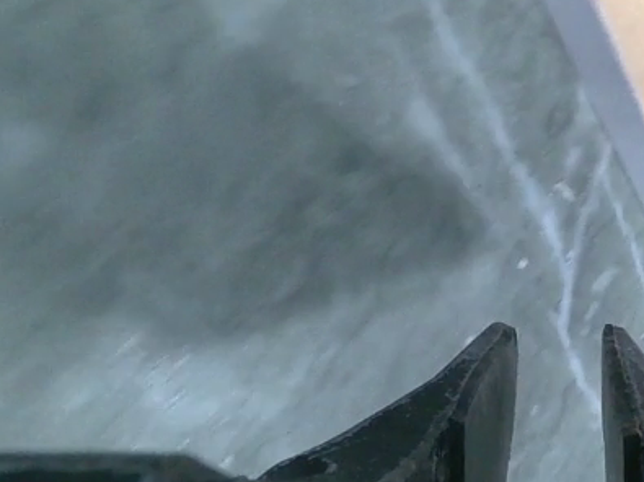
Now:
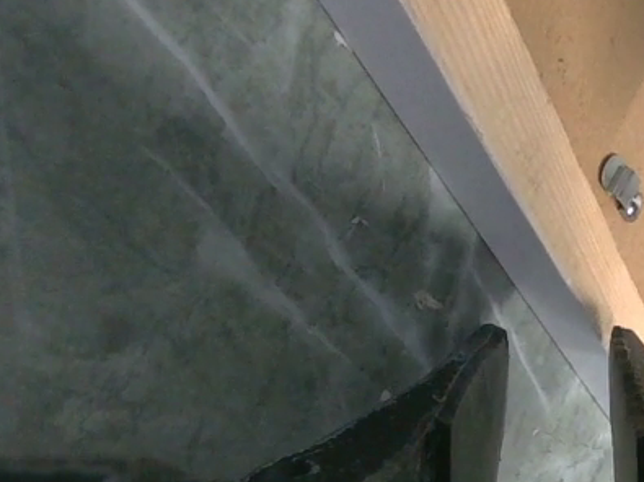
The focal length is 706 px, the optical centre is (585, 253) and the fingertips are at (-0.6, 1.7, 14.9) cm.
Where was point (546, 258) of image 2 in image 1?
out of view
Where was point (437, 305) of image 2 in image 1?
[573, 198]
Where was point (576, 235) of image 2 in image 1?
out of view
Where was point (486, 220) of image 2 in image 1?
[618, 132]
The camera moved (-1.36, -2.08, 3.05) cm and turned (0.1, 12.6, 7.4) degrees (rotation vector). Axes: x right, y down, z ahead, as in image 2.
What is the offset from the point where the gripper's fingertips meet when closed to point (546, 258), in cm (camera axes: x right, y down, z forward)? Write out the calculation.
Same point in image 1: out of view, so can't triangulate
Estimated depth ≈ 13.2 cm
Right of the camera = (x - centre x) * depth / focal length = (546 - 585) * 13.2 / 706 = -0.7 cm
Down from the camera = (y - centre y) * depth / focal length = (258 - 253) * 13.2 / 706 = 0.1 cm
Offset = (right, down, depth) - fingertips = (-0.7, 0.1, 13.2) - (-0.6, 1.7, 14.9) = (-0.1, -1.6, -1.7) cm
Would closing now pinch that exact spot? no
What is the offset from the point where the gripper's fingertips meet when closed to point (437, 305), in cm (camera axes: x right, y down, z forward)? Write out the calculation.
Same point in image 1: (573, 198)
Lens distortion: small
Without the rotation = (573, 198) rotated by (-0.1, -12.6, -7.4) degrees = (408, 210)
Shift in y = 210 - 305 = -95 px
Pixels from centre = 210 - 253 = -43 px
Depth = (focal length * move down - pixels from centre * move ahead) / shift = (706 * (-2.08) - (-43) * 3.05) / (-95) = (-1468.48 - (-131.15)) / (-95) = -1337.33 / (-95) = 14.1 cm
Right of the camera = (x - centre x) * depth / focal length = (437 - 585) * 14.1 / 706 = -3.0 cm
Down from the camera = (y - centre y) * depth / focal length = (305 - 253) * 14.1 / 706 = 1.0 cm
Offset = (right, down, depth) - fingertips = (-3.0, 1.0, 14.1) - (-0.6, 1.7, 14.9) = (-2.4, -0.7, -0.8) cm
Would closing now pinch that exact spot? maybe
